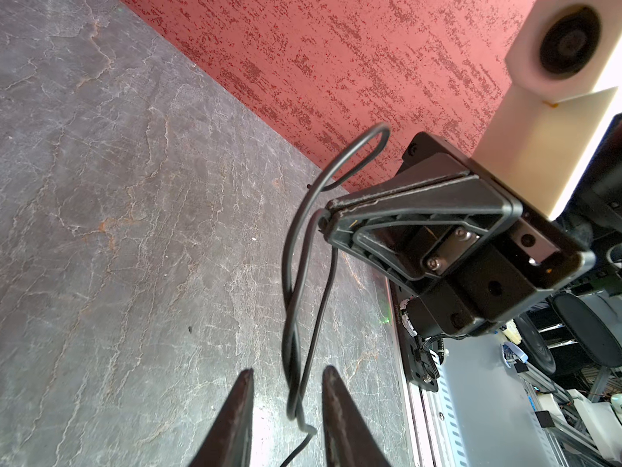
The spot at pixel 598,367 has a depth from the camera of 57.2 in.
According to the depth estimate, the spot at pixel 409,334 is 18.0 in from the camera.
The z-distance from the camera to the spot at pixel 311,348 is 12.0 in.
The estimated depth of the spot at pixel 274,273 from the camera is 13.1 in.
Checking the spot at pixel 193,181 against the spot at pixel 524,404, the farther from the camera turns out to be the spot at pixel 524,404.
